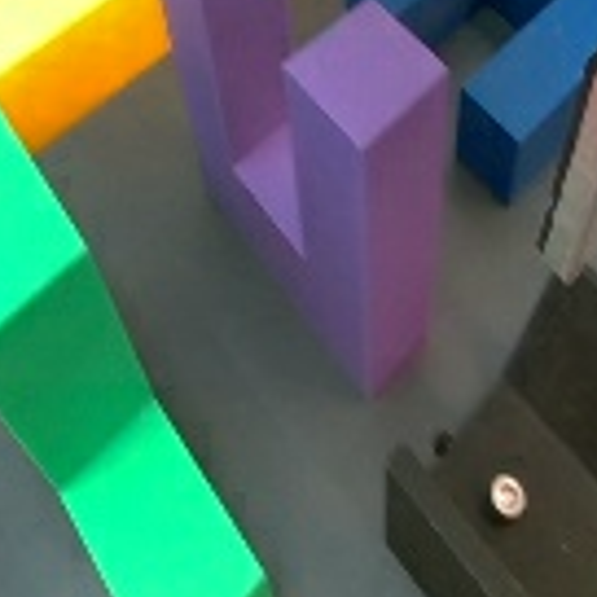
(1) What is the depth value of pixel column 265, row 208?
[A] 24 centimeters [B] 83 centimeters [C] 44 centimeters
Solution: A
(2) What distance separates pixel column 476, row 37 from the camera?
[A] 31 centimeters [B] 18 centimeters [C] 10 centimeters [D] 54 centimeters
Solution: A
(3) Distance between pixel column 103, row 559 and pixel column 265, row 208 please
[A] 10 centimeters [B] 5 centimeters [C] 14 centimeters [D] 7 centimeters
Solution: A
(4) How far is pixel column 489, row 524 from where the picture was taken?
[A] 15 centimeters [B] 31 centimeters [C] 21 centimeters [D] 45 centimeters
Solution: C
